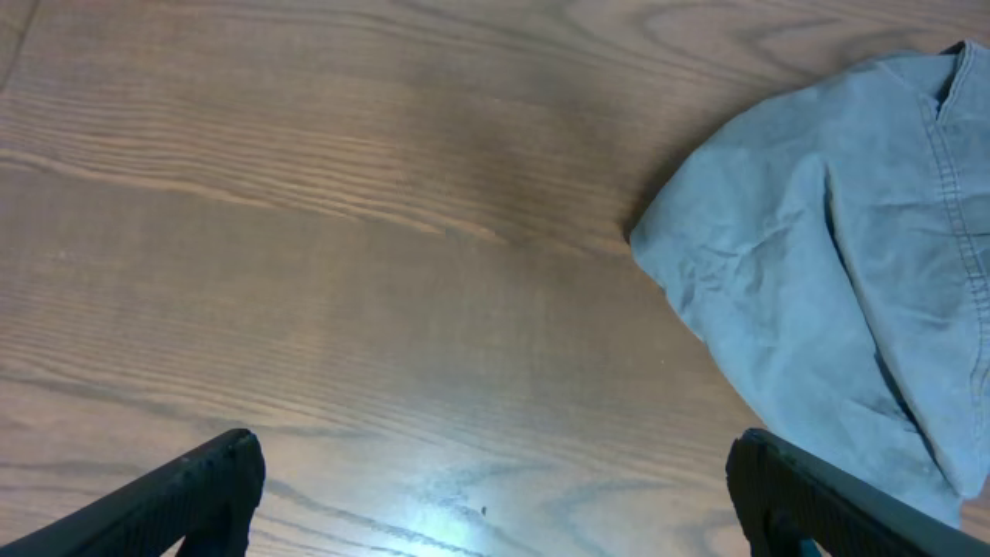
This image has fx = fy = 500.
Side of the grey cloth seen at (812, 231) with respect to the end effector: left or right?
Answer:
Right
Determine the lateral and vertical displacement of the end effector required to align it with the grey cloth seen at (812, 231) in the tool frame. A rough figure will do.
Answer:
Right: 25 centimeters, then down: 7 centimeters
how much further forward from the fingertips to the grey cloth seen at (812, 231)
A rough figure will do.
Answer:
Approx. 30 centimeters
